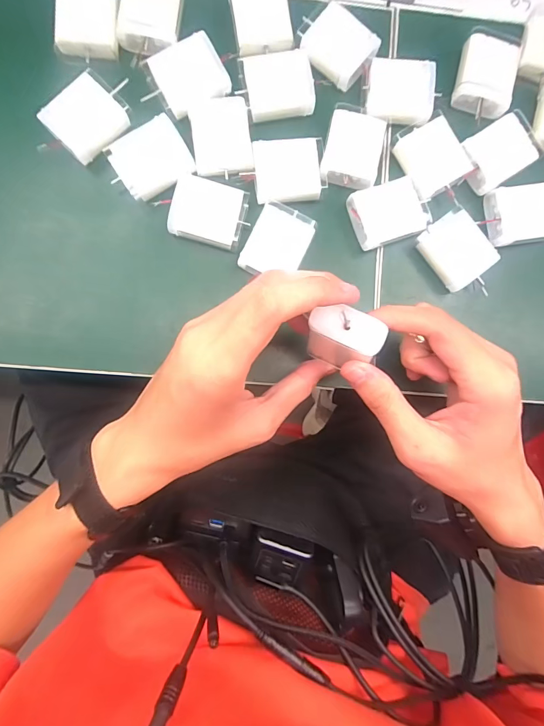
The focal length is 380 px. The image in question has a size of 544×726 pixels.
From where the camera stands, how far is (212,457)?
0.744 feet

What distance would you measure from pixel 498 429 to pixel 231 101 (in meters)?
0.28

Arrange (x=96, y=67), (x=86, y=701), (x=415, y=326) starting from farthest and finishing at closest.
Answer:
(x=96, y=67)
(x=86, y=701)
(x=415, y=326)

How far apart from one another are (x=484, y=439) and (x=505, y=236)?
167 millimetres

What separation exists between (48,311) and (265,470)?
0.25 metres

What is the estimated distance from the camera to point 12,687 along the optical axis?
0.772 ft

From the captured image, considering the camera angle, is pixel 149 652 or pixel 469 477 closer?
pixel 469 477

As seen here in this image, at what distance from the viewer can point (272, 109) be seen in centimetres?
28.4

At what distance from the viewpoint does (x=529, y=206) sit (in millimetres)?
285

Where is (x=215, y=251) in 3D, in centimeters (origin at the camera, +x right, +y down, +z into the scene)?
(-4.2, -8.3, 28.6)

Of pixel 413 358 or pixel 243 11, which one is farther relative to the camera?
pixel 243 11

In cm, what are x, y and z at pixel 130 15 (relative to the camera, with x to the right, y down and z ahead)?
(-10.0, -24.7, 27.4)

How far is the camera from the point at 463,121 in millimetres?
298

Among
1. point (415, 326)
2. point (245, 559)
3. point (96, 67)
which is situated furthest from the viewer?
point (245, 559)

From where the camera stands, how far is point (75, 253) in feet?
0.94

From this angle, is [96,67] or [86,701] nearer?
[86,701]

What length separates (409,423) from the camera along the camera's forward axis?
21.8 cm

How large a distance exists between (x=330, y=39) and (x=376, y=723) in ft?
1.52

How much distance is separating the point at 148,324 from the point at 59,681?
240 millimetres

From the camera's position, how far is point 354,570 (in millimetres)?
354

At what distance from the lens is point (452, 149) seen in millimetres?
287

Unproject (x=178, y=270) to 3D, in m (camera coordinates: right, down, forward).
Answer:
(-0.069, -0.068, 0.286)

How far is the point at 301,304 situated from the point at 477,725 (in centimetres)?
32.7
